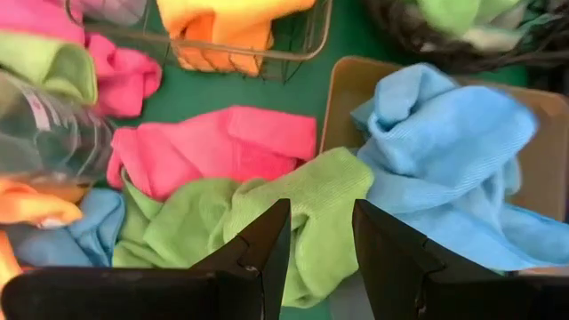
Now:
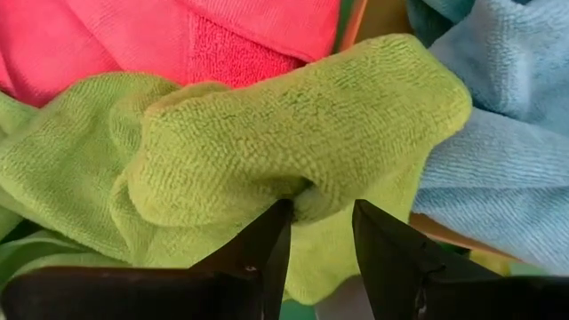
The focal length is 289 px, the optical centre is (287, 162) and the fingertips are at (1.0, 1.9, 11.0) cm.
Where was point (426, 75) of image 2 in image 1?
[350, 167]
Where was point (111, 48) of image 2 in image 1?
[198, 166]
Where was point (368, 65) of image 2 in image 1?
[323, 165]
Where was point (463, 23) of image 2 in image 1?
[372, 137]
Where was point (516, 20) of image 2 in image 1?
[386, 138]
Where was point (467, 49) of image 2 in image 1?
[377, 147]
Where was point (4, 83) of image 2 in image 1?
[148, 192]
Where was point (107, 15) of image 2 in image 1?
[196, 150]
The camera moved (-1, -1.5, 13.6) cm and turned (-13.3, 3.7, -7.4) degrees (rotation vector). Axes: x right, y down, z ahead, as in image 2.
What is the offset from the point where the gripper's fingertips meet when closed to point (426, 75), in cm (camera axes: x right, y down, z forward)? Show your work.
Same point in image 1: (350, 167)
Lens distortion: small
With the camera's turn undone = (350, 167) rotated by (13.3, -3.7, 7.4) degrees = (335, 107)
Shift in x = 335 - 426 = -91 px
Pixels from centre = 335 - 287 = 48 px
Depth = (focal length × move right - pixels from centre × move ahead) / shift = (289 × (-1) - 48 × 13.6) / (-91) = (-289 - 652.8) / (-91) = -941.8 / (-91) = 10.3 cm
Right of the camera = (x - centre x) × depth / focal length = (426 - 287) × 10.3 / 289 = 5.0 cm
Down from the camera = (y - centre y) × depth / focal length = (75 - 162) × 10.3 / 289 = -3.1 cm
From the fingertips = (right, down, depth) - fingertips = (5.0, -3.1, 10.3) - (1.0, 1.9, 11.0) = (4.0, -5.0, -0.7) cm
If I closed now, would that point be between the fingertips? no
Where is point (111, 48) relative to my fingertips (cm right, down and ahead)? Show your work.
Same point in image 1: (198, 166)
Lens distortion: small
With the camera's turn undone = (198, 166) rotated by (13.3, -3.7, 7.4) degrees = (179, 84)
Shift in x = 179 - 111 = 68 px
Pixels from centre = 179 - 287 = -108 px
Depth = (focal length × move right - pixels from centre × move ahead) / shift = (289 × (-1) - (-108) × 13.6) / 68 = (-289 - (-1468.8)) / 68 = 1179.8 / 68 = 17.3 cm
Right of the camera ≈ -10.6 cm
Down from the camera ≈ -7.0 cm
From the fingertips = (right, down, depth) - fingertips = (-10.6, -7.0, 17.3) - (1.0, 1.9, 11.0) = (-11.6, -8.9, 6.3) cm
If I closed now, would that point be between the fingertips? no
